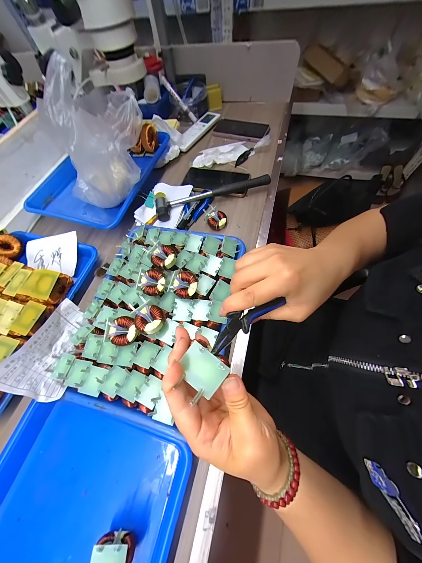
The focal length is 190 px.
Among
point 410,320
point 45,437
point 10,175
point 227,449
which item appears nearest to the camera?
point 227,449

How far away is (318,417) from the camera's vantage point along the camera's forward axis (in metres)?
0.352

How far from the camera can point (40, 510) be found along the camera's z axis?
0.249 metres

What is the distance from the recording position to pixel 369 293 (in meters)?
0.199

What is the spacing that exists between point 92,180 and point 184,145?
11.94 inches

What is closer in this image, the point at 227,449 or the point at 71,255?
the point at 227,449

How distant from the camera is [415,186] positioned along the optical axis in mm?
1160

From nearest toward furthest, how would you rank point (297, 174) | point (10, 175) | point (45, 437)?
point (45, 437) → point (10, 175) → point (297, 174)

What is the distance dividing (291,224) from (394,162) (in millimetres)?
1170

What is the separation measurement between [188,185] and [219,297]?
30.3 cm

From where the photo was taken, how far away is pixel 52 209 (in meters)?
0.460

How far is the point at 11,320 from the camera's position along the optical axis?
0.304m

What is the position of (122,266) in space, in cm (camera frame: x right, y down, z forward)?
(-16.3, -2.9, 35.4)

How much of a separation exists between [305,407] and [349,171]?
4.954 ft

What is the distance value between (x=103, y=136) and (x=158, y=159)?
0.241 metres

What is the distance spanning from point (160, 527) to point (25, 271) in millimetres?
433

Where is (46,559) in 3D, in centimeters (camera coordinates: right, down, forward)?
(-19.7, 33.3, 22.8)

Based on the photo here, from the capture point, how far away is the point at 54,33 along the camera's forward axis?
38.6 cm

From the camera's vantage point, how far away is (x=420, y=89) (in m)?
0.891

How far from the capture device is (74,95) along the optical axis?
0.462m

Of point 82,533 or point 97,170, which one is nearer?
point 82,533

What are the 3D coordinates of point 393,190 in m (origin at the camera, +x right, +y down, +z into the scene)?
(1.166, -0.582, 1.215)

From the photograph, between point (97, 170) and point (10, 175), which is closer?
point (97, 170)
